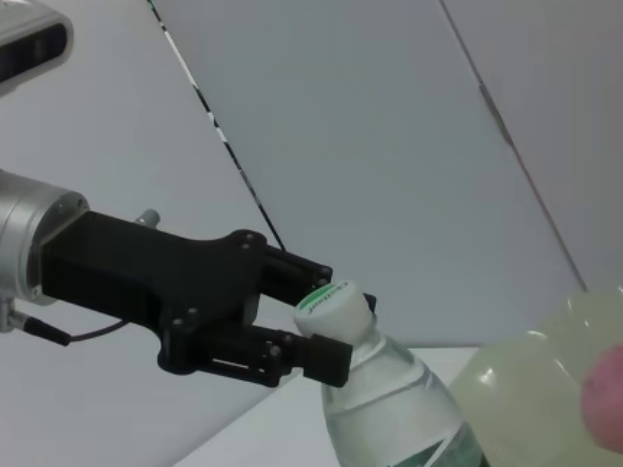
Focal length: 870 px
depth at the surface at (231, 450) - 0.838 metres
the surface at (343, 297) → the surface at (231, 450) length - 0.501 metres
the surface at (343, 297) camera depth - 0.379 metres
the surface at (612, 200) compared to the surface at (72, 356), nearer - The surface at (612, 200)
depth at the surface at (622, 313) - 0.576 metres
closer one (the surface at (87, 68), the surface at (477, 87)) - The surface at (477, 87)
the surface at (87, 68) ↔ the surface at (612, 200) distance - 0.554 metres
